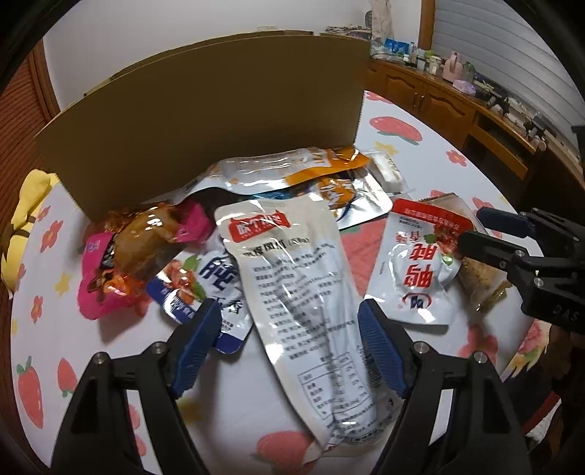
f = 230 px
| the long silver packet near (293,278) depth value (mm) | 118 |
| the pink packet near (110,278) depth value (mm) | 110 |
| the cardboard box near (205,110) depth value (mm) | 142 |
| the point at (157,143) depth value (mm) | 146 |
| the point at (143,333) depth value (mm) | 116 |
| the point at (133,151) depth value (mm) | 139 |
